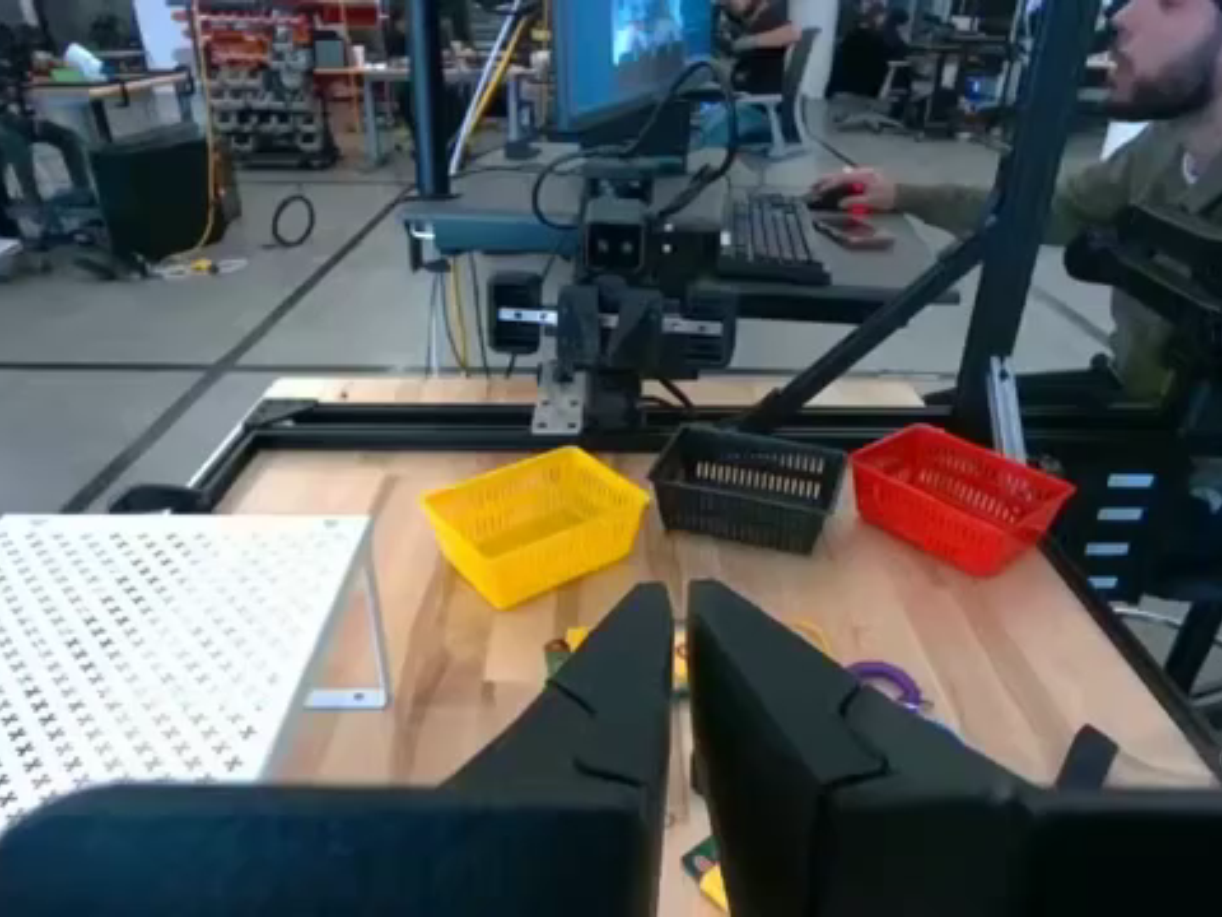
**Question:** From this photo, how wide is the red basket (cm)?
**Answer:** Approx. 15.9cm.

